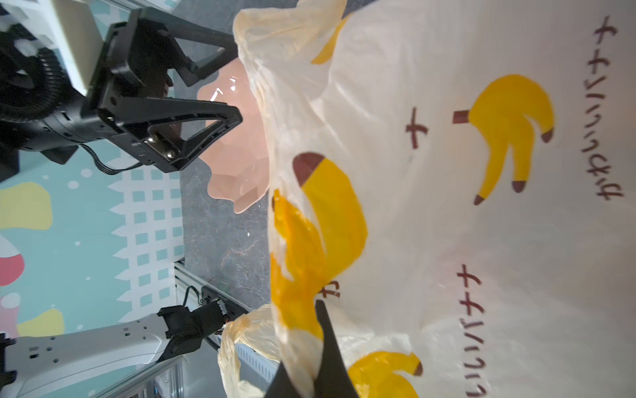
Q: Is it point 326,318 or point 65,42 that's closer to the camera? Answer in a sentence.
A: In the depth comparison of point 326,318 and point 65,42, the closer one is point 326,318.
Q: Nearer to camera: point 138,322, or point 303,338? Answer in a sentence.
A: Comparing point 138,322 with point 303,338, the nearer to the camera is point 303,338.
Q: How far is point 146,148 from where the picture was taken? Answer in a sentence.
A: From the lens, point 146,148 is about 6.8 inches away.
